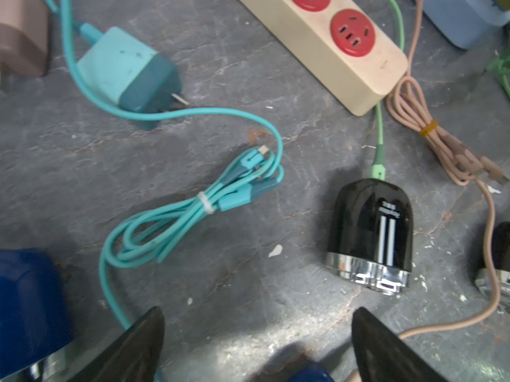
[request] For a vector drawn from the wooden power strip at x=328, y=32 to the teal charger at x=126, y=72 in image coordinates, does its horizontal component point right or left?
[reply] left
[request] Which is horizontally closer to the image's right edge, the teal charger at x=126, y=72 or the wooden power strip at x=328, y=32?
[reply] the wooden power strip
